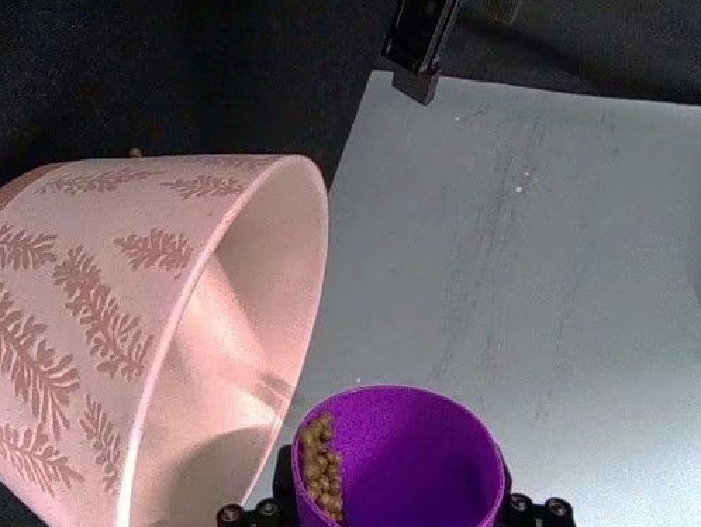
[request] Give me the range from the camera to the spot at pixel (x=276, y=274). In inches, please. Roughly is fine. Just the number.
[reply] 9
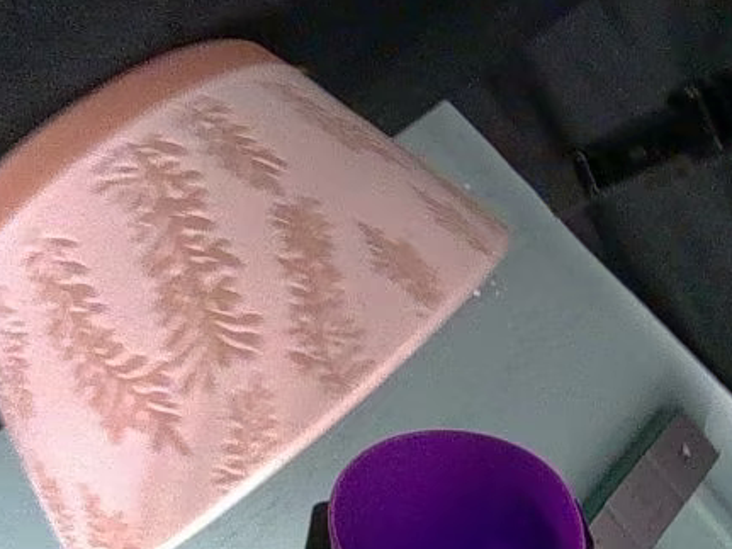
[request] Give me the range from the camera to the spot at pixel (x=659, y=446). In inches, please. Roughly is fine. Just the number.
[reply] 33
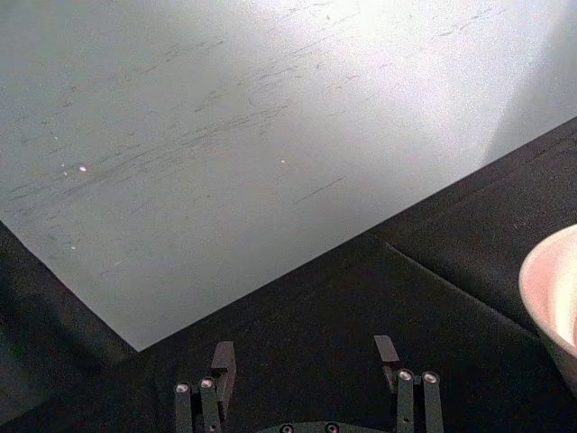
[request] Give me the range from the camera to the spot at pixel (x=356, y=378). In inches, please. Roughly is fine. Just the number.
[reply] 11
